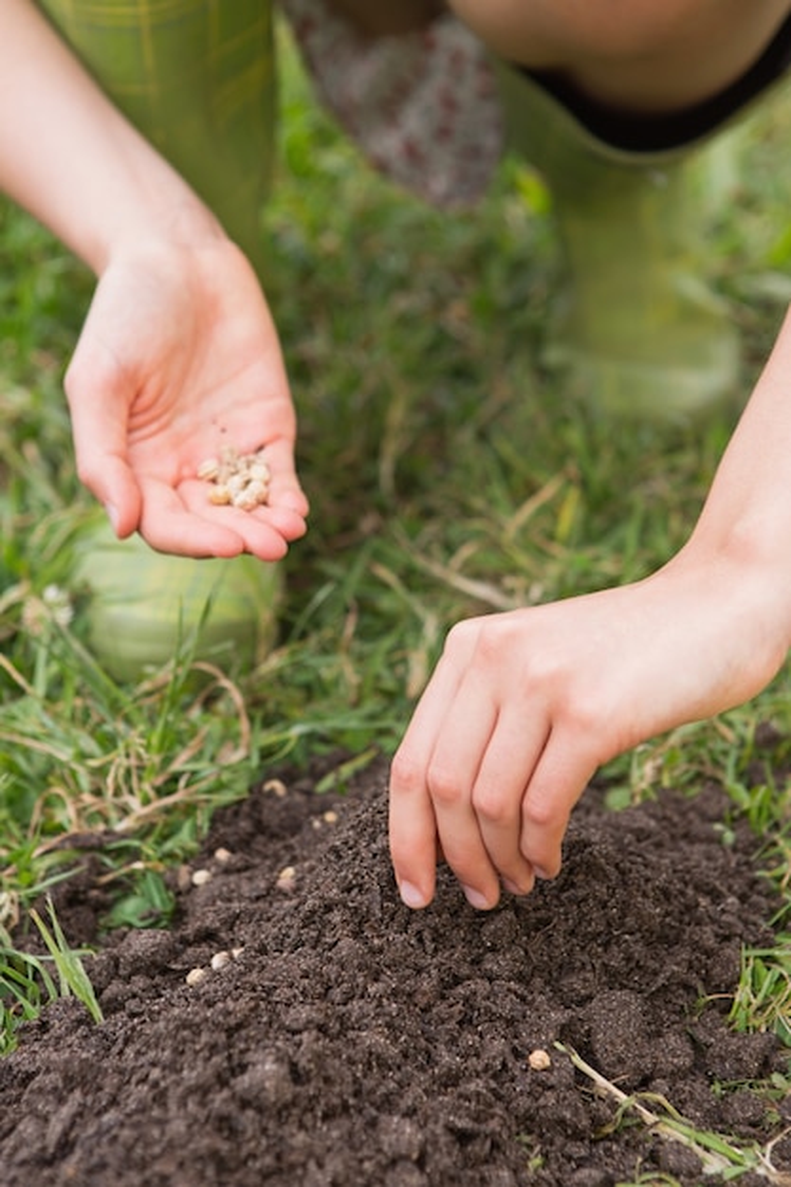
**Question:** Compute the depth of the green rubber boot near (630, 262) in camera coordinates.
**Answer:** Roughly 1.40 metres

